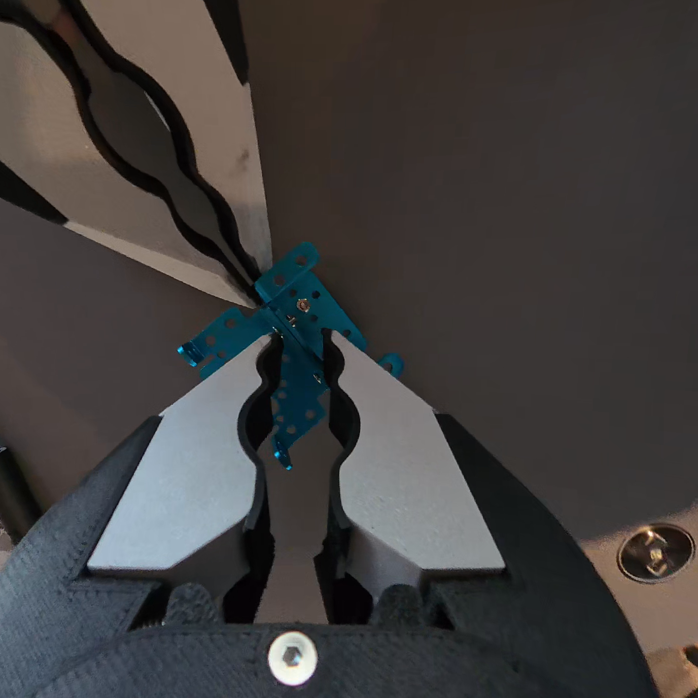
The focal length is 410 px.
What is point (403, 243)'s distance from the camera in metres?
0.175

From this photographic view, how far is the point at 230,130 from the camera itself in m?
0.110

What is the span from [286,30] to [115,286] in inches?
4.79

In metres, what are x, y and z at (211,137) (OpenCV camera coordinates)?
(-0.038, -0.056, 0.109)

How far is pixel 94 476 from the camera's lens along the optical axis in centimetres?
7.3

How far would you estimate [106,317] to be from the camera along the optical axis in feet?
0.582

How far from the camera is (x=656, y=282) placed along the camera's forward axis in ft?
0.598

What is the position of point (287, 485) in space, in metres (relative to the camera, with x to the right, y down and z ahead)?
(-0.032, 0.069, 0.201)

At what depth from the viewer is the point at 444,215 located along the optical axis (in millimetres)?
173

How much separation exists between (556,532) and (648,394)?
155mm

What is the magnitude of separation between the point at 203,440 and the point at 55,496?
18.0cm

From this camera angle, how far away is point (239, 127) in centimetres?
11.2

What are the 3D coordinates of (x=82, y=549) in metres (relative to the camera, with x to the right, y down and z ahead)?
(-0.044, 0.033, 0.060)

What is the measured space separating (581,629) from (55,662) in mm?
71

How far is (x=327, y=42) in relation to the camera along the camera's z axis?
0.158 m

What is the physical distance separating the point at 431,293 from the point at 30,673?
16.7 centimetres

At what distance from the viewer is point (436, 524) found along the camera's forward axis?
2.79 inches
